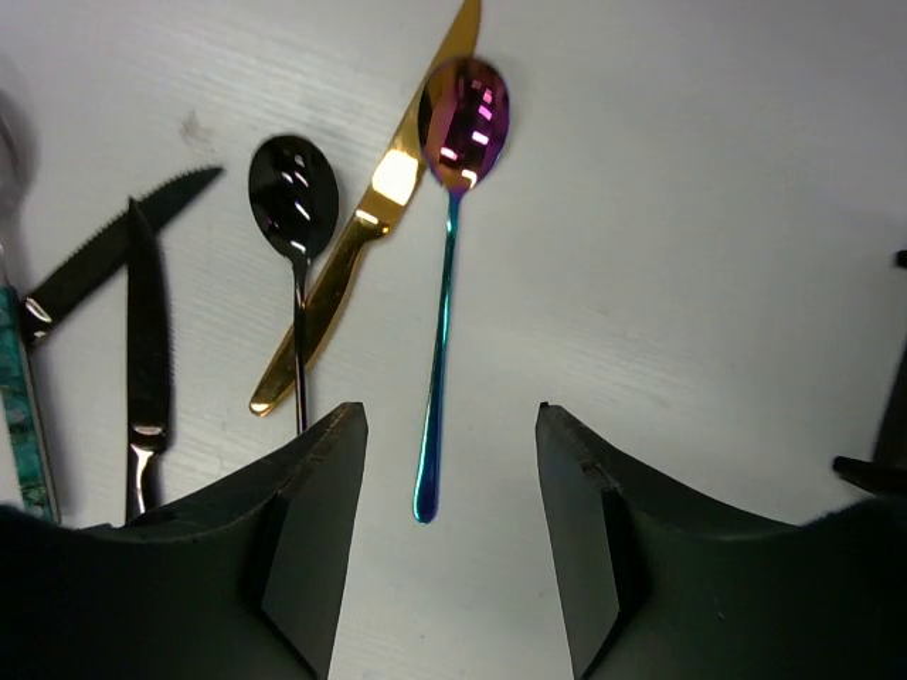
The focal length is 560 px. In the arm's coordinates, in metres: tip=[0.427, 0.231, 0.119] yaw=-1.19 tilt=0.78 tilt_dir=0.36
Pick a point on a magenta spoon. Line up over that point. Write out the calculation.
Magenta spoon: pixel (464, 104)
Going straight down, the gripper lands at: (449, 363)
Error right in the image: about 0.007 m
Error up in the image: about 0.108 m
Image right, in the arm's axes = (cos(yaw), sin(yaw)) = (cos(-1.19), sin(-1.19)) = (0.372, -0.928)
Image up, in the arm's axes = (-sin(yaw), cos(yaw)) = (0.928, 0.372)
Move = error right * image right + error up * image up = 0.007 * (0.372, -0.928) + 0.108 * (0.928, 0.372) = (0.103, 0.034) m
New position = tip + move = (0.427, 0.231) + (0.103, 0.034) = (0.530, 0.265) m
Length of the move = sqrt(0.103^2 + 0.034^2) = 0.108 m
Already lined up (within 0.02 m)? 0.108 >= 0.02, so no
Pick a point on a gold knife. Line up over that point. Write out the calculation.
Gold knife: pixel (372, 199)
Going straight down, the gripper lands at: (449, 363)
Error right in the image: about -0.034 m
Error up in the image: about 0.075 m
Image right, in the arm's axes = (cos(yaw), sin(yaw)) = (cos(-1.19), sin(-1.19)) = (0.372, -0.928)
Image up, in the arm's axes = (-sin(yaw), cos(yaw)) = (0.928, 0.372)
Move = error right * image right + error up * image up = -0.034 * (0.372, -0.928) + 0.075 * (0.928, 0.372) = (0.057, 0.059) m
New position = tip + move = (0.427, 0.231) + (0.057, 0.059) = (0.484, 0.290) m
Length of the move = sqrt(0.057^2 + 0.059^2) = 0.082 m
Already lined up (within 0.02 m)? 0.082 >= 0.02, so no
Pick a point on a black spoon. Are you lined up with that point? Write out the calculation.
Black spoon: pixel (294, 183)
Going straight down, the gripper lands at: (449, 363)
Error right in the image: about -0.063 m
Error up in the image: about 0.078 m
Image right, in the arm's axes = (cos(yaw), sin(yaw)) = (cos(-1.19), sin(-1.19)) = (0.372, -0.928)
Image up, in the arm's axes = (-sin(yaw), cos(yaw)) = (0.928, 0.372)
Move = error right * image right + error up * image up = -0.063 * (0.372, -0.928) + 0.078 * (0.928, 0.372) = (0.049, 0.087) m
New position = tip + move = (0.427, 0.231) + (0.049, 0.087) = (0.476, 0.318) m
Length of the move = sqrt(0.049^2 + 0.087^2) = 0.100 m
Lined up (within 0.02 m)? 0.100 >= 0.02, so no
